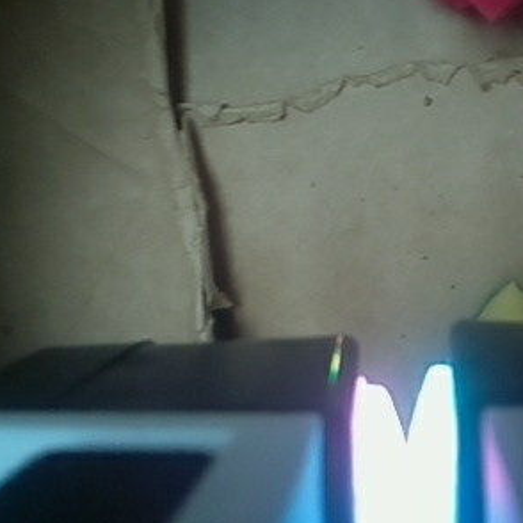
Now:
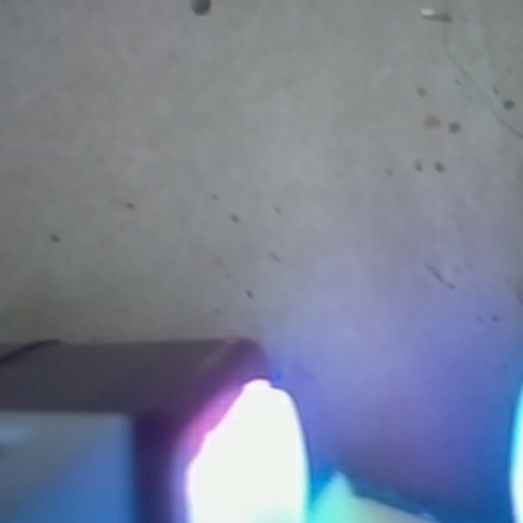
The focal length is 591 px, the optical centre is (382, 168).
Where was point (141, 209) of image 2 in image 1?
[402, 190]
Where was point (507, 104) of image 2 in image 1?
out of view
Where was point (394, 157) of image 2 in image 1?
[511, 171]
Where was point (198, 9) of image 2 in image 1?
[426, 104]
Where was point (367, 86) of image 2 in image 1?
[501, 139]
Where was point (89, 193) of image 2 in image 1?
[381, 183]
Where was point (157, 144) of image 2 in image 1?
[408, 163]
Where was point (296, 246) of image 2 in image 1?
[466, 208]
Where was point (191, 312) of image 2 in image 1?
[421, 233]
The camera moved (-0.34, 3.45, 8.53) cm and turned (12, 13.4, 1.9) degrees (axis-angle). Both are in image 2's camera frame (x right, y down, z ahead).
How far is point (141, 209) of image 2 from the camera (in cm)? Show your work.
In image 1: (402, 190)
Lens distortion: small
With the camera's turn undone = (402, 190) rotated by (-12, -13.4, -1.9) degrees = (263, 321)
Disparity in x = 263 - 141 = 122 px
Pixels from centre = 263 - 382 = -119 px
Depth = (focal length * move right - pixels from centre * move ahead) / disparity = (591 * (-0.34) - (-119) * 8.53) / 122 = (-200.94 - (-1015.07)) / 122 = 814.13 / 122 = 6.7 cm
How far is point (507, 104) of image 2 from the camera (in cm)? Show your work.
In image 1: out of view, so can't triangulate
Depth by eye ~ 7.2 cm
